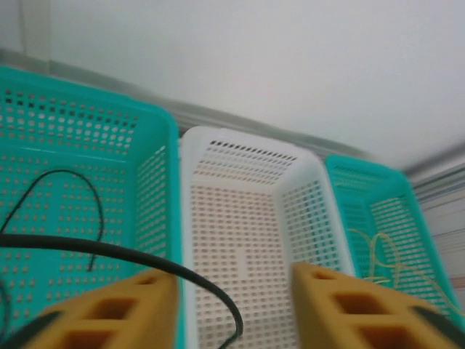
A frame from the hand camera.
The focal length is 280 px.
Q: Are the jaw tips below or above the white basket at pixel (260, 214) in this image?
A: below
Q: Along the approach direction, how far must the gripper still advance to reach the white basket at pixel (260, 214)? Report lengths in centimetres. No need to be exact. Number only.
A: 36
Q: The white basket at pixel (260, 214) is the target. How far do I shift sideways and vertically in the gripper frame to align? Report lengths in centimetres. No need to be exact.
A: 5 right / 22 down
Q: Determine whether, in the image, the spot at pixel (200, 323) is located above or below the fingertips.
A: below
